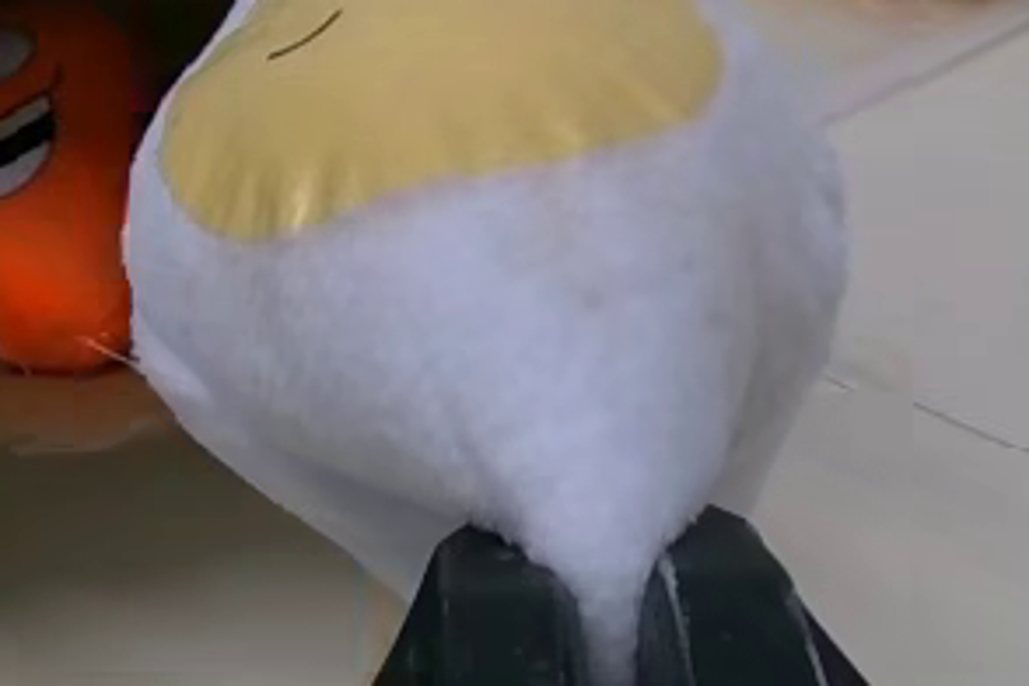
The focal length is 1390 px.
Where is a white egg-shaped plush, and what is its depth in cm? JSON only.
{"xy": [484, 243], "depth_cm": 9.6}
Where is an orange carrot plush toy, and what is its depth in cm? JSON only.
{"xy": [19, 113], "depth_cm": 26.2}
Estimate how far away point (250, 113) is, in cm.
11.9
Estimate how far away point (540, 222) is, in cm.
9.6
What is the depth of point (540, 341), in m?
0.091
